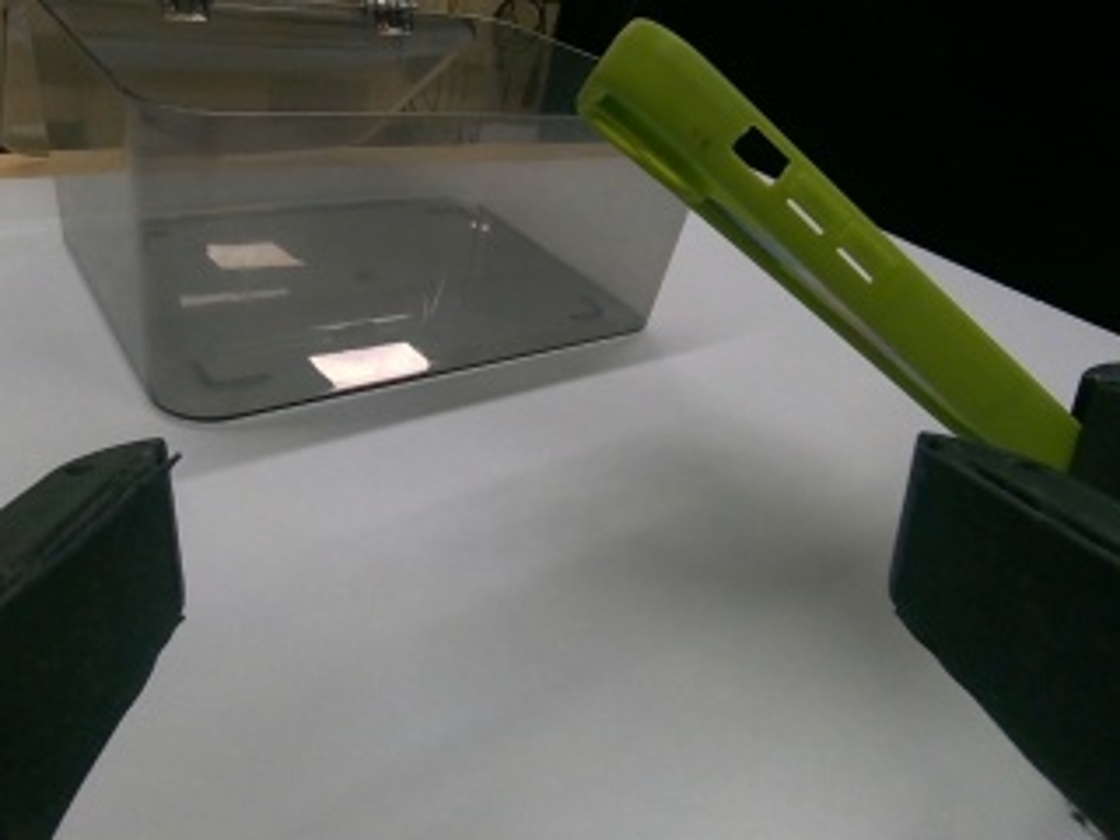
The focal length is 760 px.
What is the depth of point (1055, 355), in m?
0.408
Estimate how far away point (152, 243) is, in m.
0.206
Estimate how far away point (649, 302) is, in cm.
34.0
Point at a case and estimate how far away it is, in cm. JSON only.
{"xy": [834, 246], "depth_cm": 14.9}
